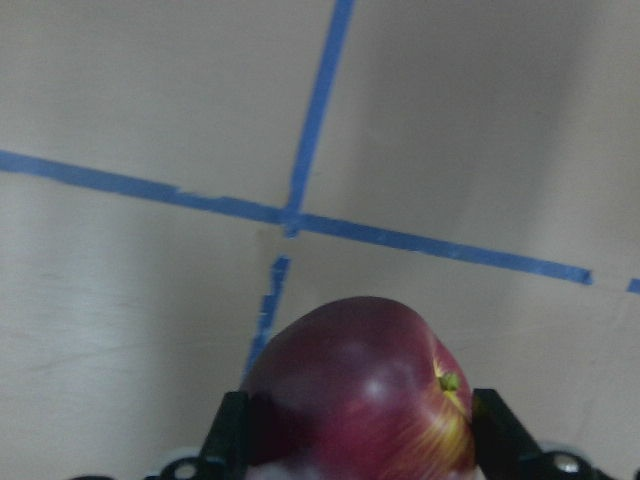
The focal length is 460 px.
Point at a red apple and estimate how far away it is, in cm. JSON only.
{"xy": [361, 397], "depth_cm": 13.6}
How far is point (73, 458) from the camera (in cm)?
27.5
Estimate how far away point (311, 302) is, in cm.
27.8
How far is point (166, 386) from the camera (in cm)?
27.5
